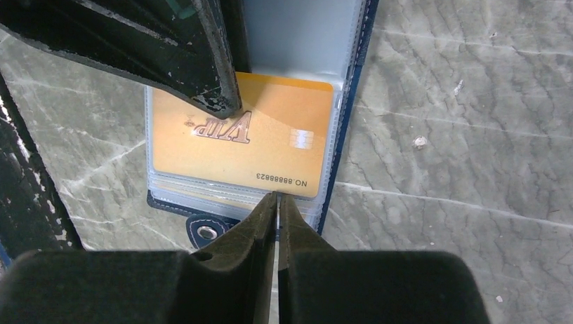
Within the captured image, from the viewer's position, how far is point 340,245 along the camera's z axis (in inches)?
6.72

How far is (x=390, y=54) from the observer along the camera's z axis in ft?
0.452

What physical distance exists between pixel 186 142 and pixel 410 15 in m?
0.118

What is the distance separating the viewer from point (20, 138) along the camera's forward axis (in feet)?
0.633

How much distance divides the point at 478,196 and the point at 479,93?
5.0cm

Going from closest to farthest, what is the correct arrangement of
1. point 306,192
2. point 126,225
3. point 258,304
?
point 258,304 < point 306,192 < point 126,225

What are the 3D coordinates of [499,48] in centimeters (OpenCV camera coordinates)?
(9.1, -4.9, 12.8)

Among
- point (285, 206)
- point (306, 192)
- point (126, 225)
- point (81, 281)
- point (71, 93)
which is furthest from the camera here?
point (126, 225)

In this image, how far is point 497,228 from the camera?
0.151m

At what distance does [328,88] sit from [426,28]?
5.0cm

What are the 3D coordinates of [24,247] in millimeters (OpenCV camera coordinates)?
(-191, 63, 221)

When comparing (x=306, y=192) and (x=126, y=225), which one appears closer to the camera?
(x=306, y=192)

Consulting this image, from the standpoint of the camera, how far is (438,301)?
0.097 feet

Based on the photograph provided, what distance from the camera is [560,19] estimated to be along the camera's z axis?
4.79 inches

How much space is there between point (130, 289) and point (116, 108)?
0.558 feet

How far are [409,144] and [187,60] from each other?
10.7 centimetres

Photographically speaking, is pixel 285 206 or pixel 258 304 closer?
pixel 258 304

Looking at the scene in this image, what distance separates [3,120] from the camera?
19.1 centimetres

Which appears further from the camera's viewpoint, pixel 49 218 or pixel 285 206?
pixel 49 218

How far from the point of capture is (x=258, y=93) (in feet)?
0.451

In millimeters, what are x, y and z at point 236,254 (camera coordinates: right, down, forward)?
(-12, 23, 75)

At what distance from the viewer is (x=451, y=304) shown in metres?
0.029

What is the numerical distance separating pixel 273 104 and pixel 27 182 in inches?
7.21
